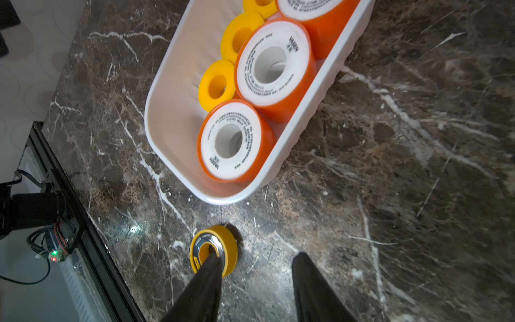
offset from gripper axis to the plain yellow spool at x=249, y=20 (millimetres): left: 10 and up: 127
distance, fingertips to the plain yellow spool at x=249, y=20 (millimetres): 218
